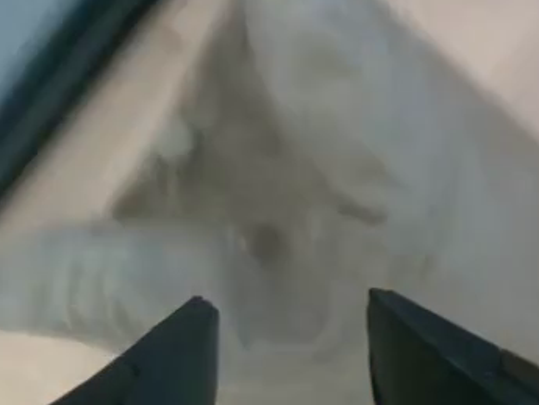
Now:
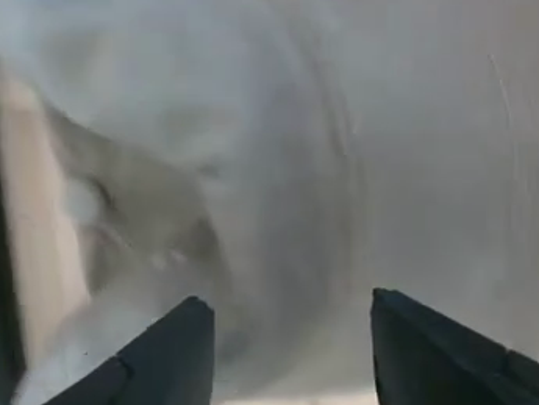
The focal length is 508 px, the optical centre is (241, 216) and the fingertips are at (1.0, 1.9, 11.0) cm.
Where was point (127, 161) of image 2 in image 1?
[244, 134]
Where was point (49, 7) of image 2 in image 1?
[323, 25]
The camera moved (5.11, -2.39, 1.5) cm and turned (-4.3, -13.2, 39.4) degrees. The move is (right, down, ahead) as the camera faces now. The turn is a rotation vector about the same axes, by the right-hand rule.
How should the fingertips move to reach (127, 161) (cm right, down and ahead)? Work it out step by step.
Same point in image 1: (244, 134)
Lens distortion: small
Corrected for the turn = (244, 134) rotated by (4.3, 13.2, -39.4) degrees = (287, 74)
Shift in x = 287 - 127 = 160 px
Pixels from centre = 287 - 241 = 46 px
Depth = (focal length · move right - pixels from centre · move ahead) / shift = (508 · 5.11 - 46 · 1.5) / 160 = (2595.88 - 69) / 160 = 2526.88 / 160 = 15.8 cm
Right of the camera = (x - centre x) · depth / focal length = (127 - 241) · 15.8 / 508 = -3.5 cm
Down from the camera = (y - centre y) · depth / focal length = (161 - 216) · 15.8 / 508 = -1.7 cm
From the fingertips = (right, down, depth) - fingertips = (-3.5, -1.7, 15.8) - (1.0, 1.9, 11.0) = (-4.5, -3.6, 4.8) cm
Between the fingers? no
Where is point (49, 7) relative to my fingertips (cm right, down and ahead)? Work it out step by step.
Same point in image 1: (323, 25)
Lens distortion: small
Corrected for the turn = (323, 25) rotated by (4.3, 13.2, -39.4) degrees = (277, -74)
Shift in x = 277 - 49 = 228 px
Pixels from centre = 277 - 241 = 36 px
Depth = (focal length · move right - pixels from centre · move ahead) / shift = (508 · 5.11 - 36 · 1.5) / 228 = (2595.88 - 54) / 228 = 2541.88 / 228 = 11.1 cm
Right of the camera = (x - centre x) · depth / focal length = (49 - 241) · 11.1 / 508 = -4.2 cm
Down from the camera = (y - centre y) · depth / focal length = (7 - 216) · 11.1 / 508 = -4.6 cm
From the fingertips = (right, down, depth) - fingertips = (-4.2, -4.6, 11.1) - (1.0, 1.9, 11.0) = (-5.2, -6.5, 0.1) cm
Between the fingers? no
